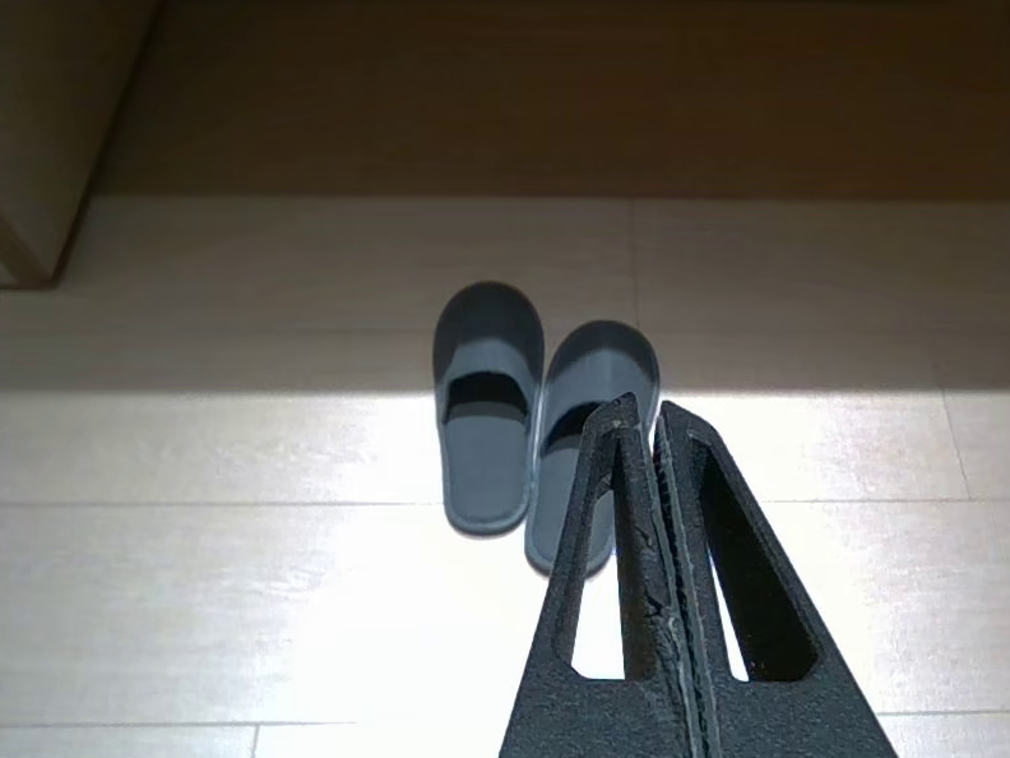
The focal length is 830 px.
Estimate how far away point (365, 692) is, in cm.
67.4
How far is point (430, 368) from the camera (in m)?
0.828
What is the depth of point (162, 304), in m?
0.852
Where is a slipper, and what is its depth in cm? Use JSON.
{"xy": [487, 333], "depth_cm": 77.4}
